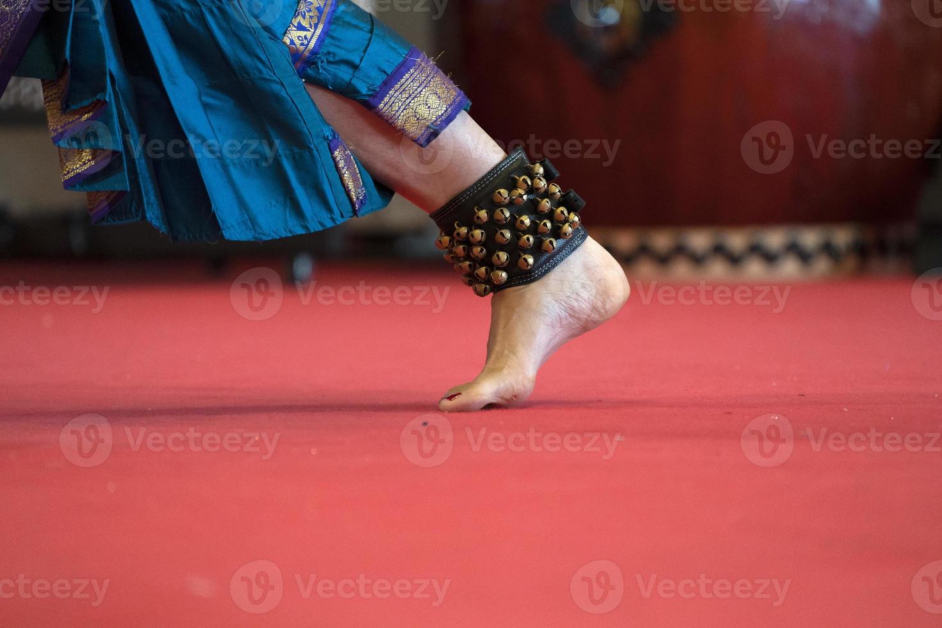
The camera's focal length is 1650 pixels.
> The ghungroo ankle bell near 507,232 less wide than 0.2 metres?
Yep
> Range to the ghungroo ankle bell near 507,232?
141 centimetres
